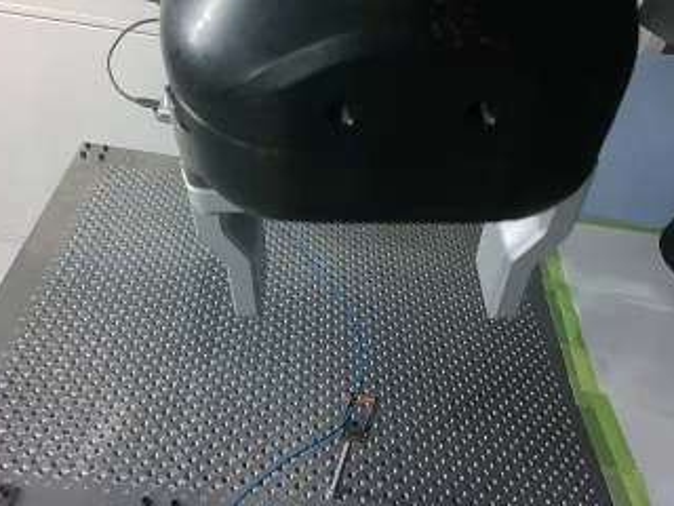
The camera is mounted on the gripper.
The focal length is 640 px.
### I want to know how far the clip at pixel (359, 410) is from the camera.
61.8 cm

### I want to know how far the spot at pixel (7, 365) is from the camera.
75.3 cm

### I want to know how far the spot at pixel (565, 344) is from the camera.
95.1 cm

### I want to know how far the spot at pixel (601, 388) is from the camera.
89.4 cm

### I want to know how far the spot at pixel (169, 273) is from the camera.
92.7 cm

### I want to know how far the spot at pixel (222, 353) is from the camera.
82.6 cm

